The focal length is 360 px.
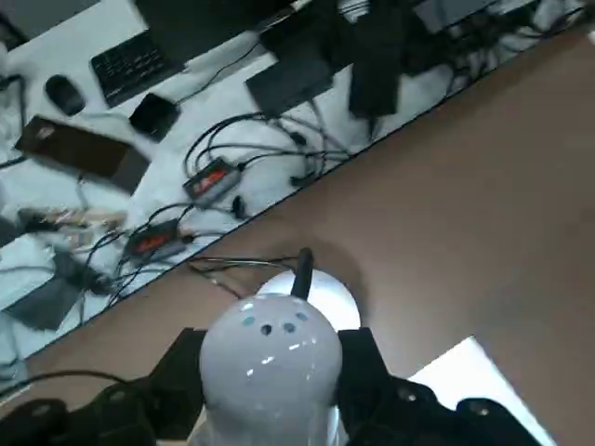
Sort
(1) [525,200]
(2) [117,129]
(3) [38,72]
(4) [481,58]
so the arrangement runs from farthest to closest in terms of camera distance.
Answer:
(3) [38,72]
(2) [117,129]
(4) [481,58]
(1) [525,200]

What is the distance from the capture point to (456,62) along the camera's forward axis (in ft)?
2.017

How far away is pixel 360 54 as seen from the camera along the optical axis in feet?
2.037

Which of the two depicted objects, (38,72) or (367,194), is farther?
(38,72)

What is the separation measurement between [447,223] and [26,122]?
0.844 m

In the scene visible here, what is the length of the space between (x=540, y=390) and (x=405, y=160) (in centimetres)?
38.4

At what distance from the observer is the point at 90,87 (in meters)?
0.749

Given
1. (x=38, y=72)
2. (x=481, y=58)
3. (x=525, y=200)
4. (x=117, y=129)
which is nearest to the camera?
(x=525, y=200)

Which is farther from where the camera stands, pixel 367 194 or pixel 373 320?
pixel 367 194

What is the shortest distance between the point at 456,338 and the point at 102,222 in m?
0.614

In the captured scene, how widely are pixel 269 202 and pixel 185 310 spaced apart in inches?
8.84

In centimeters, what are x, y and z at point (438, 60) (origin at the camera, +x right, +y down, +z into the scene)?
(24.5, -29.6, 63.5)

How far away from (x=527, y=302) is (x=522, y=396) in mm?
127

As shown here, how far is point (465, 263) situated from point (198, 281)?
16.51 inches

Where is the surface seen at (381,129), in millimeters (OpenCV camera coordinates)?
(144, -172, 635)

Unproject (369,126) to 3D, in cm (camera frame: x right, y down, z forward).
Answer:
(11.8, -17.2, 61.6)

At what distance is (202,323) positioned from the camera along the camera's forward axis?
564 millimetres

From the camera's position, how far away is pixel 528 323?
1.651 ft

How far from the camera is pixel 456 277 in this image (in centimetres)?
53.6

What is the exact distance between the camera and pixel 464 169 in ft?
1.926

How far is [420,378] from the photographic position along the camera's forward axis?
1.639ft

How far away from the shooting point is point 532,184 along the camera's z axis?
56.4 cm

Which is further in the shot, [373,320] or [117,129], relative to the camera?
[117,129]
